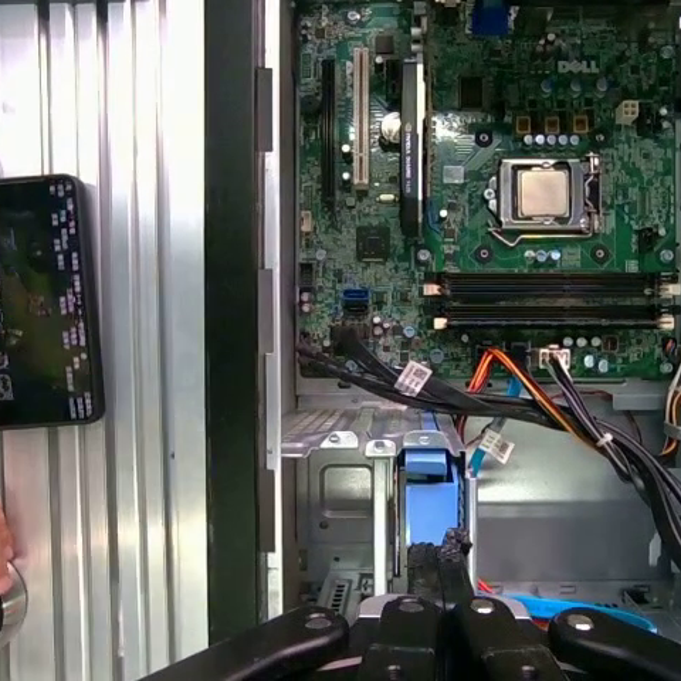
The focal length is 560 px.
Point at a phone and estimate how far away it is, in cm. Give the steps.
Pixel: (33, 298)
Edges: (22, 177), (45, 426)
Size in the image = √((45 - 22)² + (426 - 177)²) = 250 px
Actual size ≈ 16.5 cm
Depth = focal length × actual size / size in the image = 560 × 16.5 / 250 = 37.0 cm
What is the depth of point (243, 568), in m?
0.207
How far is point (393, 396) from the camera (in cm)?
30.5
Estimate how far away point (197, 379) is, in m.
0.383
